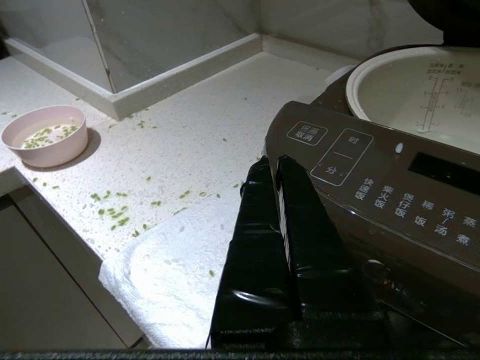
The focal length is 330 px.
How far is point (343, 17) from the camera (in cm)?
65.0
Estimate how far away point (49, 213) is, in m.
0.584
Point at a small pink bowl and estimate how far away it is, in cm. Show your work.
Pixel: (46, 156)
Edges: (6, 145), (86, 129)
Size in the image = √((86 − 6)² + (145 − 129)²) = 82 px
True size ≈ 12.1 cm
Depth = focal length × true size / size in the image = 330 × 12.1 / 82 = 48.7 cm
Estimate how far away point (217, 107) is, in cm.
61.6
